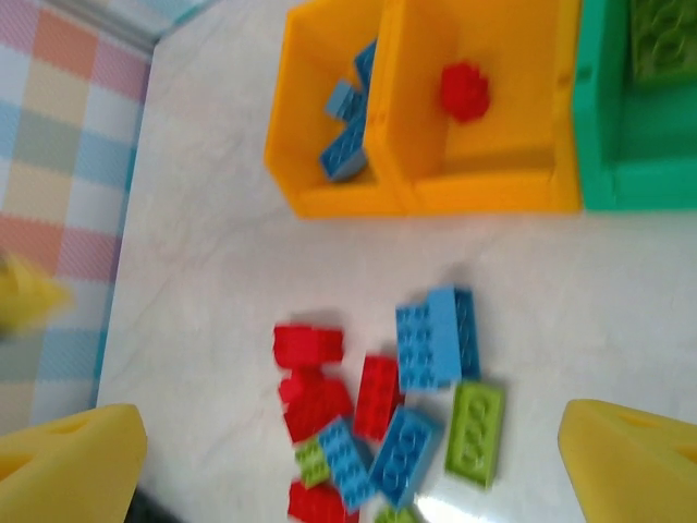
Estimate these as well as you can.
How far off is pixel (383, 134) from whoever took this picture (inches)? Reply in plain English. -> Pixel (383, 134) sits 11.2 inches from the camera.
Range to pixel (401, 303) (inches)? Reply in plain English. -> From the lens, pixel (401, 303) is about 13.8 inches away.
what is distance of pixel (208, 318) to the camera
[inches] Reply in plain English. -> Pixel (208, 318) lies at roughly 20.8 inches from the camera.
